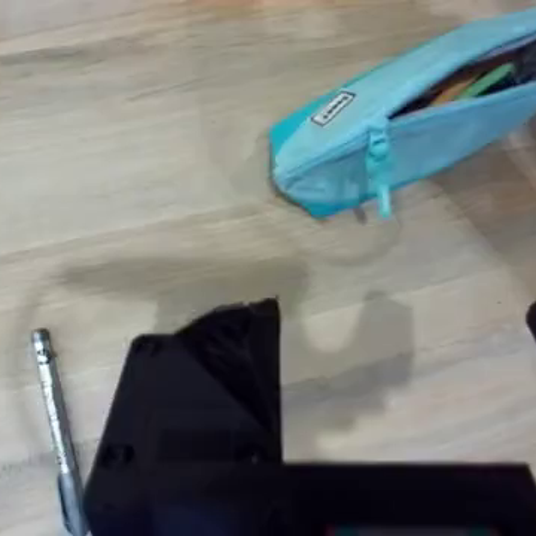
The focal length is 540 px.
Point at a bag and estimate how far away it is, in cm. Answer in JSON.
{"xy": [422, 121], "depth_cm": 33.3}
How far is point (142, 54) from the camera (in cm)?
39.5
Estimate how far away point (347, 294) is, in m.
0.411
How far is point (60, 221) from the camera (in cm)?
37.9
